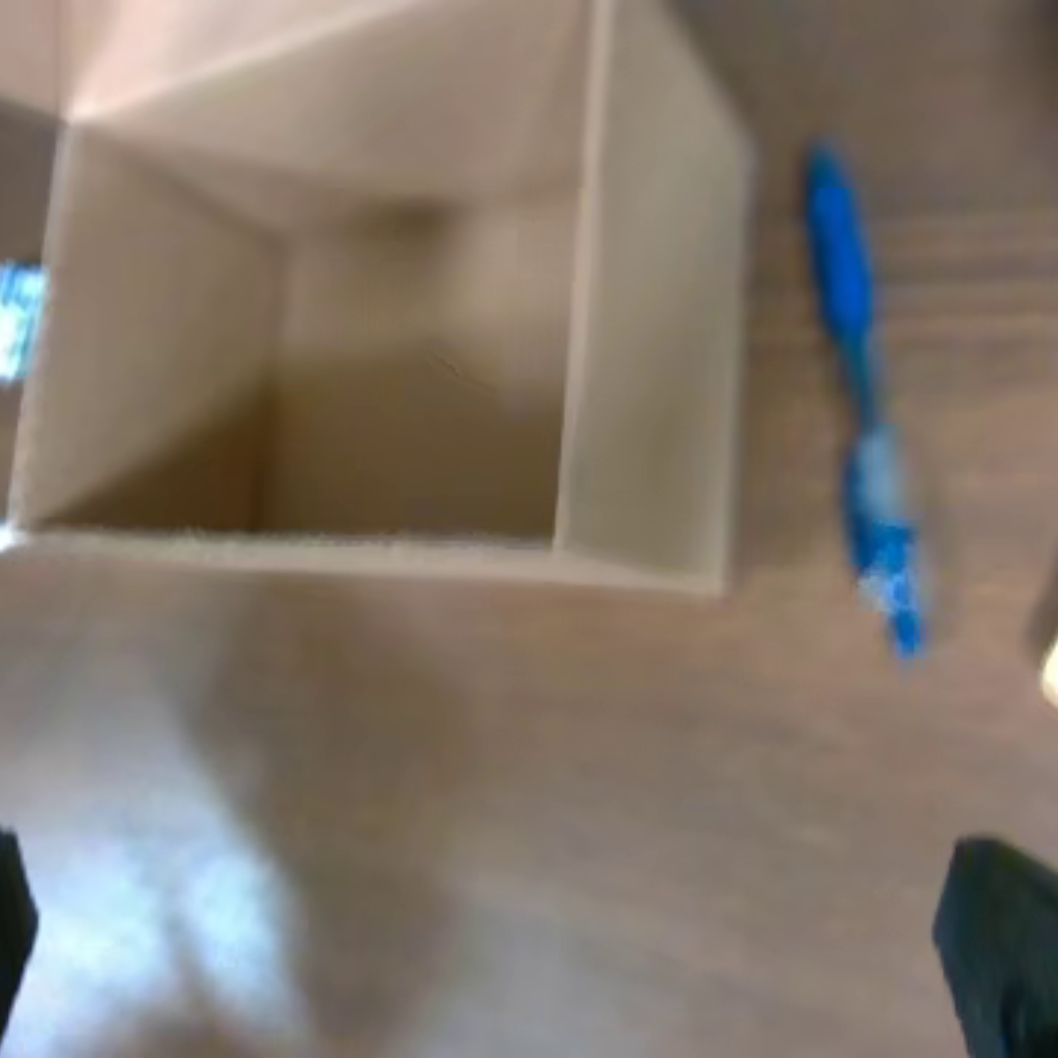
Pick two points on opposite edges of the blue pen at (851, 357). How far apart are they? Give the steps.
True size ≈ 14.4 cm
Opposite edges: (816, 145), (901, 655)
Apparent size = √((901 − 816)² + (655 − 145)²) = 517 px
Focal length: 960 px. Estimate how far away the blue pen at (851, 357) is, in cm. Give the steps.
Depth = focal length × true size / apparent size = 960 × 14.4 / 517 = 26.7 cm
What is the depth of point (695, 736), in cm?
27.4
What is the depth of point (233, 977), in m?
0.355
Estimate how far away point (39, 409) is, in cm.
29.1
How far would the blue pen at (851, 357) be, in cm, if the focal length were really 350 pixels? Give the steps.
Depth = focal length × true size / apparent size = 350 × 14.4 / 517 = 9.7 cm
